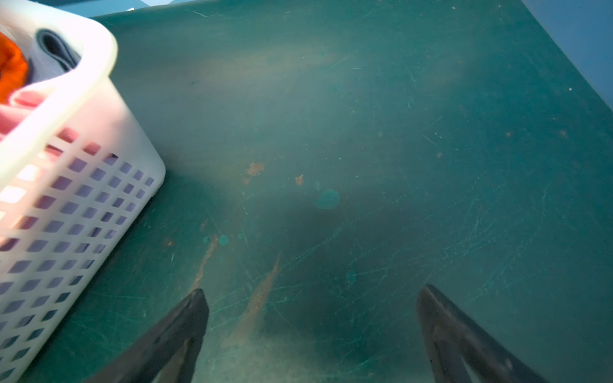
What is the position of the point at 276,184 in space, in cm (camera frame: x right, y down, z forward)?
(-2.5, 0.3, 18.0)

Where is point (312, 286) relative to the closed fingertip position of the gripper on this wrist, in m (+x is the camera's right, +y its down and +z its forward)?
(0.005, 0.017, 0.051)

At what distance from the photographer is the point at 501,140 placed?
6.95 inches

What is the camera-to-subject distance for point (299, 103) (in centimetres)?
21.3

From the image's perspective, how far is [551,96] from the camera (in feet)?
0.623

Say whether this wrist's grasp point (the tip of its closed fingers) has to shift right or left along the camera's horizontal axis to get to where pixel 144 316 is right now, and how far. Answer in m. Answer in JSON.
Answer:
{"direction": "left", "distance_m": 0.111}

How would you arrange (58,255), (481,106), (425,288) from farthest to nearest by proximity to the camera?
1. (481,106)
2. (58,255)
3. (425,288)

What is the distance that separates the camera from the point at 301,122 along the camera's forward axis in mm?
204

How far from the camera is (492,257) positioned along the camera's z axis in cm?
14.2

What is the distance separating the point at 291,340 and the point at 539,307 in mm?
151

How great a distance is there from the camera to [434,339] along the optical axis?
0.276 ft

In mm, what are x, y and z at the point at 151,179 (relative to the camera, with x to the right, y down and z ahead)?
(-124, -1, 171)

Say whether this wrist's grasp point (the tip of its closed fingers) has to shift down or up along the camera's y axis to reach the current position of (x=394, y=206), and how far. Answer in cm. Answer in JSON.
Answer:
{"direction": "up", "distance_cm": 3.2}

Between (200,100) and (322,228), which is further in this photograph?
(200,100)

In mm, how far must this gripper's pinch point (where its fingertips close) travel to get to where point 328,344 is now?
59

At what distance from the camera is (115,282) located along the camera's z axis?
16.0cm

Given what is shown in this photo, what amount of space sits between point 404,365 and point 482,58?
0.863 feet

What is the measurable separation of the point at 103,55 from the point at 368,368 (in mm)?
211

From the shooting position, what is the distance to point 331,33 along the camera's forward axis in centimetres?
25.4

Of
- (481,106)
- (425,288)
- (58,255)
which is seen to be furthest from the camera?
(481,106)

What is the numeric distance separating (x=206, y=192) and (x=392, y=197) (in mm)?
152

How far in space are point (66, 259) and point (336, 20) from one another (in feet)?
1.054

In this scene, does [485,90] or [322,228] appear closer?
[322,228]

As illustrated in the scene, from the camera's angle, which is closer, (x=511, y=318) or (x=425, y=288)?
(x=425, y=288)

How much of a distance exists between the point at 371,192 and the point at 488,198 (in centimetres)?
8.4

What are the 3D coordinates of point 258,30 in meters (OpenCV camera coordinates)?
(-0.061, -0.176, 0.270)

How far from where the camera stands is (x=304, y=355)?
0.131m
